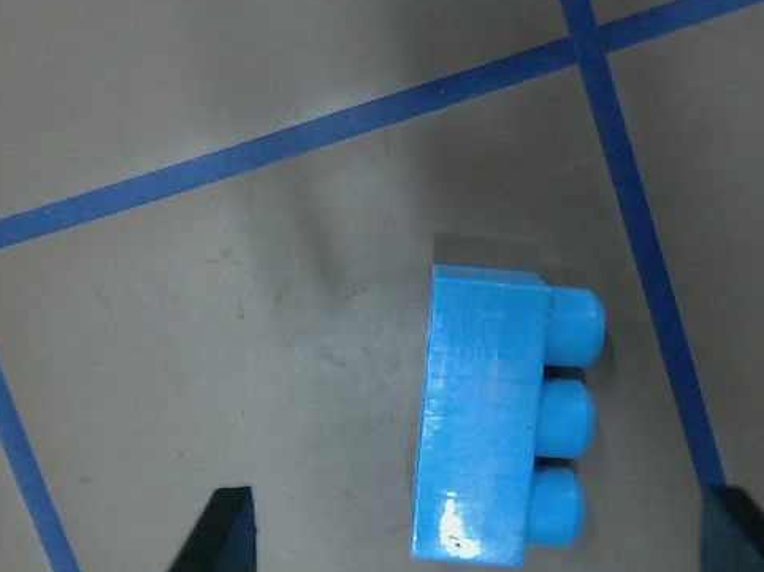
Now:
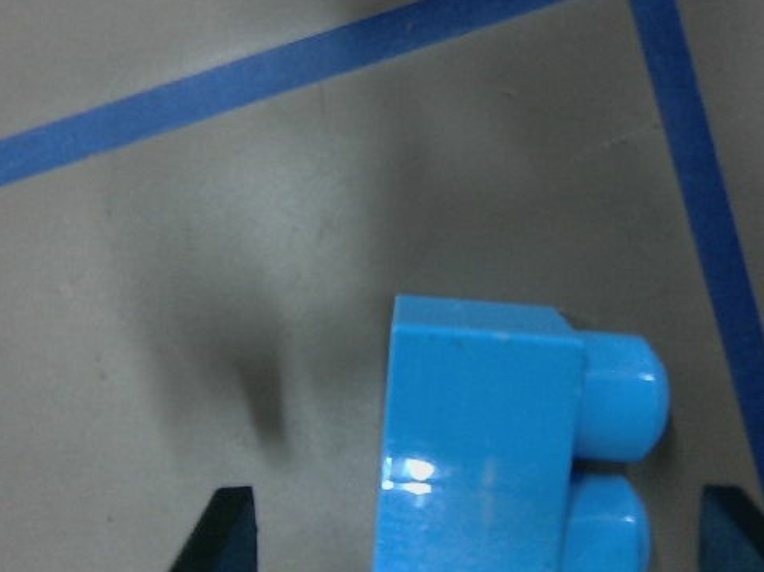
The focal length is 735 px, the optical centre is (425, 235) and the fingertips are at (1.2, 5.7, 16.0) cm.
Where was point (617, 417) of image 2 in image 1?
[573, 337]
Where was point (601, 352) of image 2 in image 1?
[563, 297]
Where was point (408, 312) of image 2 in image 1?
[443, 273]
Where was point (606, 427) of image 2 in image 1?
[566, 343]
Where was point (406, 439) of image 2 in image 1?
[442, 349]
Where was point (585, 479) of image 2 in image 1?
[554, 380]
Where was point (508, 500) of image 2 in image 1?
[505, 387]
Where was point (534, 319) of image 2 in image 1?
[522, 278]
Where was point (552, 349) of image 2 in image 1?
[531, 293]
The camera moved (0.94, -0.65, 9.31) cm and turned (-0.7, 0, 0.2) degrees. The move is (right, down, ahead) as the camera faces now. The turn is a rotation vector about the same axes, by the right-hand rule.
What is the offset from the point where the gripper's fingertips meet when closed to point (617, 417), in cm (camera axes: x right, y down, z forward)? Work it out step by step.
Match in image 1: (573, 337)
Lens distortion: small
With the camera's turn undone = (573, 337) rotated by (0.7, 0, -0.2) degrees = (573, 327)
Parallax in y = 327 - 417 = -90 px
Pixels from centre = 327 - 235 = 92 px
Depth = (focal length * move down - pixels from centre * move ahead) / parallax = (735 * (-0.65) - 92 * 9.31) / (-90) = (-477.75 - 856.52) / (-90) = -1334.27 / (-90) = 14.8 cm
Right of the camera = (x - centre x) * depth / focal length = (617 - 425) * 14.8 / 735 = 3.9 cm
Down from the camera = (y - centre y) * depth / focal length = (417 - 235) * 14.8 / 735 = 3.7 cm
From the fingertips = (right, down, depth) - fingertips = (3.9, 3.7, 14.8) - (1.2, 5.7, 16.0) = (2.7, -2.0, -1.2) cm
Between the fingers? no
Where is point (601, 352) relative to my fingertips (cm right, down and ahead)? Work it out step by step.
Match in image 1: (563, 297)
Lens distortion: small
With the camera's turn undone = (563, 297) rotated by (0.7, 0, -0.2) degrees = (563, 287)
Parallax in y = 287 - 352 = -65 px
Pixels from centre = 287 - 235 = 52 px
Depth = (focal length * move down - pixels from centre * move ahead) / parallax = (735 * (-0.65) - 52 * 9.31) / (-65) = (-477.75 - 484.12) / (-65) = -961.87 / (-65) = 14.8 cm
Right of the camera = (x - centre x) * depth / focal length = (601 - 425) * 14.8 / 735 = 3.5 cm
Down from the camera = (y - centre y) * depth / focal length = (352 - 235) * 14.8 / 735 = 2.4 cm
From the fingertips = (right, down, depth) - fingertips = (3.5, 2.4, 14.8) - (1.2, 5.7, 16.0) = (2.3, -3.3, -1.2) cm
Between the fingers? no
